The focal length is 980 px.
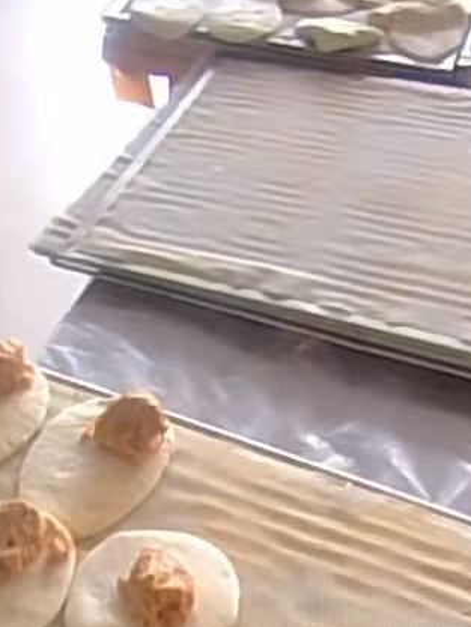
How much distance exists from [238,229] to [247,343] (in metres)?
0.118

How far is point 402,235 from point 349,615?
40.9 cm

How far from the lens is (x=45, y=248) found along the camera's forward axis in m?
0.887

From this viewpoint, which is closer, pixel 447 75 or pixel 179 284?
pixel 179 284

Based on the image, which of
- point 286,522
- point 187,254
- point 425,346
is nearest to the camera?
point 286,522

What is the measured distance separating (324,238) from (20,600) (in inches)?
17.63

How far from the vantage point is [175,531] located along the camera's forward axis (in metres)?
0.600

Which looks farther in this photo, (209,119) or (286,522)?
(209,119)

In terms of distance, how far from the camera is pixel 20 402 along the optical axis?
0.682m

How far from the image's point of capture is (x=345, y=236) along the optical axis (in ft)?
2.907

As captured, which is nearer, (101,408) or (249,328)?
(101,408)

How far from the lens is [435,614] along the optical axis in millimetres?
569

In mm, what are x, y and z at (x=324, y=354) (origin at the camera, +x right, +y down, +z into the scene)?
(72, 33, 805)

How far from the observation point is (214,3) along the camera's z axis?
1185 millimetres

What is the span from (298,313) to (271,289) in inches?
1.25

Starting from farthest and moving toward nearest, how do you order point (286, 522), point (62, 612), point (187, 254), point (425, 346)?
point (187, 254), point (425, 346), point (286, 522), point (62, 612)

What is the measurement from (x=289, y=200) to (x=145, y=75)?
481 millimetres

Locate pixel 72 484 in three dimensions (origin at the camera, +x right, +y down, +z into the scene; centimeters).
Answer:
(-10.5, 11.0, 62.2)

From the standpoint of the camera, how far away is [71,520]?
0.604 meters

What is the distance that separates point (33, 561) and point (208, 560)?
10.5 cm

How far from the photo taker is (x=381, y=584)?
1.915ft

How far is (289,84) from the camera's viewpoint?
109.1 centimetres

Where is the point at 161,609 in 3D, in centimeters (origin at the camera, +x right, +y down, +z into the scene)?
(-4.1, 16.4, 53.1)
